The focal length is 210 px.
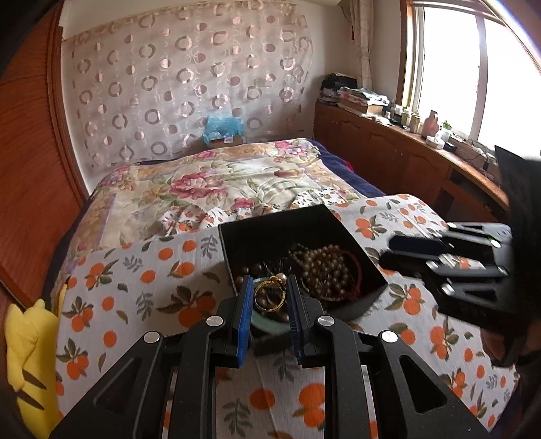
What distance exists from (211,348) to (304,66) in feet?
7.339

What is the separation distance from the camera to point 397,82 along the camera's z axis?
1.247 metres

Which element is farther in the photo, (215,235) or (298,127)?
(298,127)

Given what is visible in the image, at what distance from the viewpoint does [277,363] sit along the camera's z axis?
0.161 metres

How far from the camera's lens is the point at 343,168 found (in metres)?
1.113

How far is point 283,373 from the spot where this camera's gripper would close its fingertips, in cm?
9.7

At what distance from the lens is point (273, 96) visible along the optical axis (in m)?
1.680

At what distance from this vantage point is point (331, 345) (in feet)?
0.215

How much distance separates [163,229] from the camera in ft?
2.135

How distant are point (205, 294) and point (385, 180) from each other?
1.567 metres

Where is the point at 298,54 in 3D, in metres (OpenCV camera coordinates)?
(0.266, -1.672, 1.445)

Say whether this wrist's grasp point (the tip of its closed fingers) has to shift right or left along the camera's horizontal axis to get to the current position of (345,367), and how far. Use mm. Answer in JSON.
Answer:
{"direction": "right", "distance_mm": 24}

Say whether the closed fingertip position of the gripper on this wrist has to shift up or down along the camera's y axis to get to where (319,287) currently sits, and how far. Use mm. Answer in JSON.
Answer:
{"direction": "down", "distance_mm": 24}

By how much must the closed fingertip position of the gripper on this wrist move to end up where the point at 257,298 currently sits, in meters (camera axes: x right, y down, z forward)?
(-0.012, 0.029, 0.055)

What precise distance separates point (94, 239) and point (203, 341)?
79.6 cm

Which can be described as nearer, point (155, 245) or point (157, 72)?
point (155, 245)

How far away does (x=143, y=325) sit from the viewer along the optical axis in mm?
176

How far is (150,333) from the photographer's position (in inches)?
2.54

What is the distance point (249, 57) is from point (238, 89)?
33.8cm

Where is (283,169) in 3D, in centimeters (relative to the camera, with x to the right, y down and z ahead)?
(7.0, -32.3, 108.0)

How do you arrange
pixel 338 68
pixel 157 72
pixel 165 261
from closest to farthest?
pixel 165 261 < pixel 157 72 < pixel 338 68

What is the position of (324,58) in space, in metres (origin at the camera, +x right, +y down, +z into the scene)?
(0.552, -1.755, 1.538)

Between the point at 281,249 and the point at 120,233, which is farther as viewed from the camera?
the point at 120,233

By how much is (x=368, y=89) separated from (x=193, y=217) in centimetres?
195.5

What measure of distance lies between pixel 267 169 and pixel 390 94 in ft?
4.922

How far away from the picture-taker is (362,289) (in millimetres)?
191

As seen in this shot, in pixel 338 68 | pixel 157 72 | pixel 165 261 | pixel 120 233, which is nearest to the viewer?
pixel 165 261
